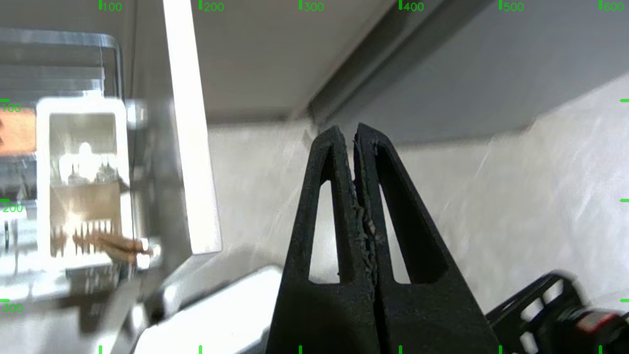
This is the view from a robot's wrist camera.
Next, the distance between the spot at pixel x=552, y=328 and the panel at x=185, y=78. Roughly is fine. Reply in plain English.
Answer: Approximately 50 cm.
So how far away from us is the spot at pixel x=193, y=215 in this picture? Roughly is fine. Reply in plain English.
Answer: It's about 26 cm away.
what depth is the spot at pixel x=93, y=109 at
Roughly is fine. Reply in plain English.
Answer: Roughly 49 cm.
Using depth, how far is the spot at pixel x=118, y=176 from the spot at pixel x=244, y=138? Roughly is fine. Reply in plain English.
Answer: The distance is about 67 cm.
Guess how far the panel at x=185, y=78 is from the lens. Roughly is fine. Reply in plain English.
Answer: About 29 cm from the camera.
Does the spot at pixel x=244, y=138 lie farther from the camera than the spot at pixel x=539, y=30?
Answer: yes
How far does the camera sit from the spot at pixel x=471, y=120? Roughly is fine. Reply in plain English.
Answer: Close to 120 cm.
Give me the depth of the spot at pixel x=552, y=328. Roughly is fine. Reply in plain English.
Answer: Looks like 55 cm.
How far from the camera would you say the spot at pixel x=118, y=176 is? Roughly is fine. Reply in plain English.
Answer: Roughly 47 cm.
